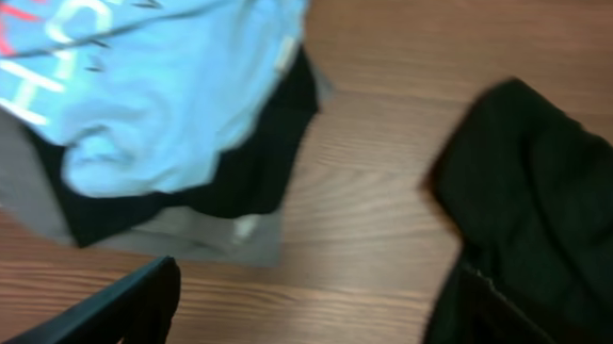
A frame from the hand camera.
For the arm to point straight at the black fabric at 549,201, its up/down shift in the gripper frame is 137 mm down.
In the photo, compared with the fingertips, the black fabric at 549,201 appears higher.
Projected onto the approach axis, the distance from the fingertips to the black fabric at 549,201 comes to 238 mm.
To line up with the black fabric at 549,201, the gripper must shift right.
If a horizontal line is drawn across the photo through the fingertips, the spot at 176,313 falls below it.
